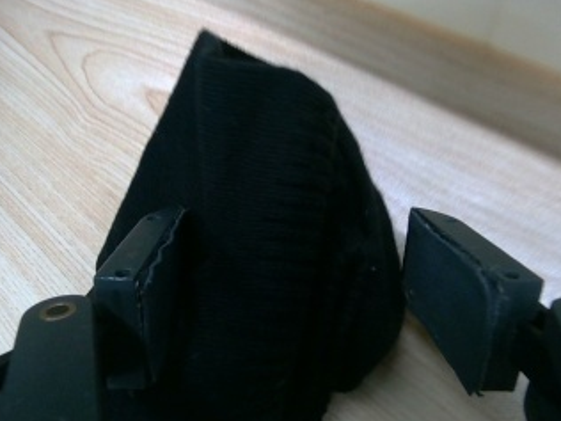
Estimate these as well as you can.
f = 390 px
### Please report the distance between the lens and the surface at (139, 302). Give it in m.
About 0.066 meters.

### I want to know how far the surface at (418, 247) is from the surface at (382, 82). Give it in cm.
I'd say 6.7 centimeters.

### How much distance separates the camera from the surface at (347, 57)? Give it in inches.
Roughly 5.4 inches.

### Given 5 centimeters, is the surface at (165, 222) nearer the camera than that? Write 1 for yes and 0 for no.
0

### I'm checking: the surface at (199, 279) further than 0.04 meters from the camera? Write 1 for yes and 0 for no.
1

